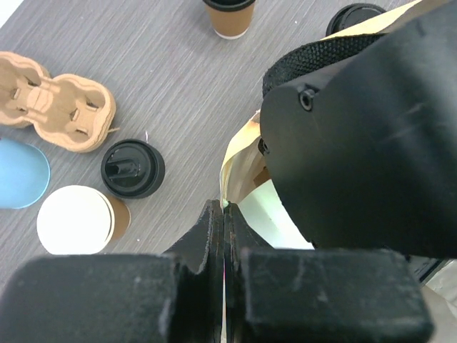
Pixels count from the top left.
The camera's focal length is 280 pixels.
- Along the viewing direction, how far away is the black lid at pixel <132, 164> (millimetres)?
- 403 mm
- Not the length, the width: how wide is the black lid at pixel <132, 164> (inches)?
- 3.5 in
